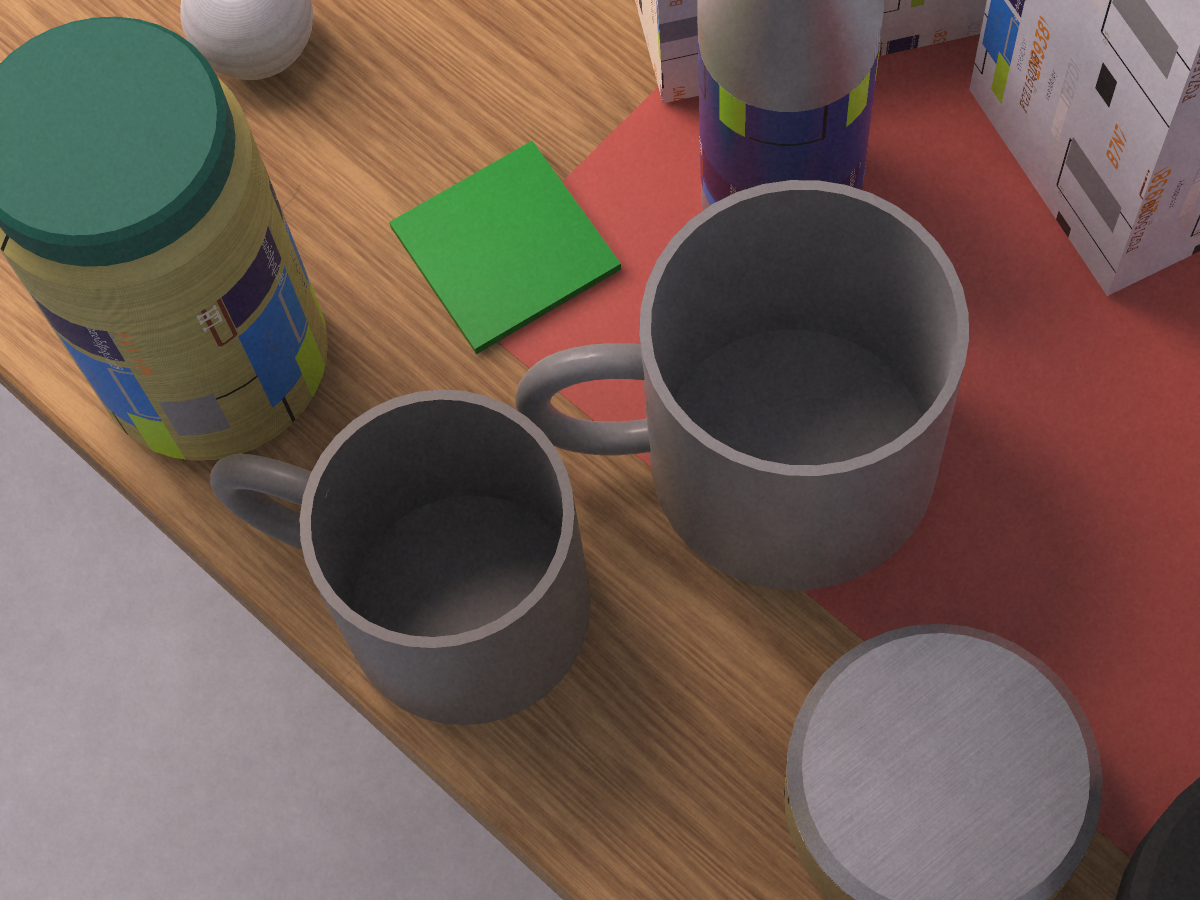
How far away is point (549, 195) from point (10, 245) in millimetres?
193

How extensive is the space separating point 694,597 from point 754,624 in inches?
0.77

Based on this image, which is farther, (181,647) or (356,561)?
(181,647)

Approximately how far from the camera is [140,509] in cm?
68.0

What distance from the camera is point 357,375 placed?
0.670 meters

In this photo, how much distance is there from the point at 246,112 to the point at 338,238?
5.8 centimetres

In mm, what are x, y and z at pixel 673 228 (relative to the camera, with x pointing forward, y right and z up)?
(684, 23, 71)

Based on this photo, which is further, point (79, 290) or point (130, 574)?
point (130, 574)

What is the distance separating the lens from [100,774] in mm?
1402

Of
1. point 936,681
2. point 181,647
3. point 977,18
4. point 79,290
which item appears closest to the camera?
point 79,290

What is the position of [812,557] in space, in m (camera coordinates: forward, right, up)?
(0.608, 0.060, -0.031)

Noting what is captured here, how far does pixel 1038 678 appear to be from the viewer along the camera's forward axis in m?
0.585

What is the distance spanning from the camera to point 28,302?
2.252 ft

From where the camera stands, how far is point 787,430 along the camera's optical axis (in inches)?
25.61

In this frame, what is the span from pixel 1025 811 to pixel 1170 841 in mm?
38

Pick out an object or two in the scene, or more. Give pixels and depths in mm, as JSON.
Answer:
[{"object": "mug", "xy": [784, 377], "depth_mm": 657}]

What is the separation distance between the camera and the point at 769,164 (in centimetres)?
61.9

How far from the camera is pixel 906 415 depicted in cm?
65.0
